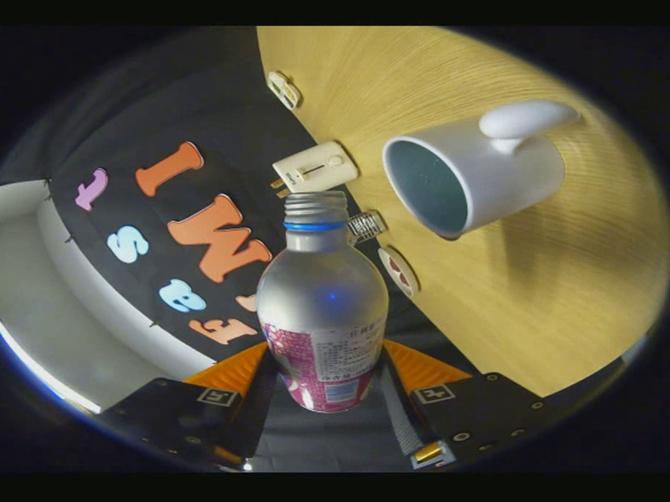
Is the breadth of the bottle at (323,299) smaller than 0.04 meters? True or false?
false
